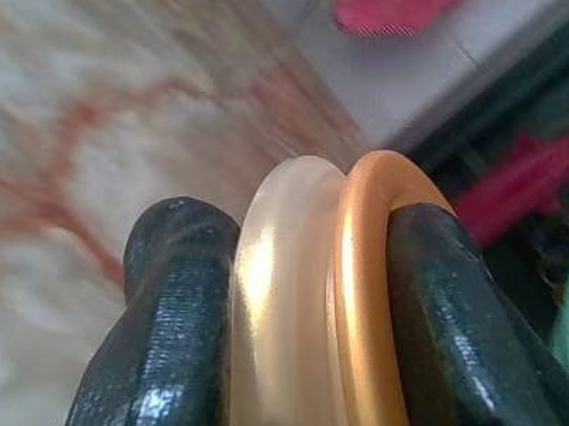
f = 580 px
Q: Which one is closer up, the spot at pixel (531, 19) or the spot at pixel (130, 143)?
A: I'd say the spot at pixel (130, 143).
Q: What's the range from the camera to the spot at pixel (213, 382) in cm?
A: Somewhere near 6.1 centimeters.
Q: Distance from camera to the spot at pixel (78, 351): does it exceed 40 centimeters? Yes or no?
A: No
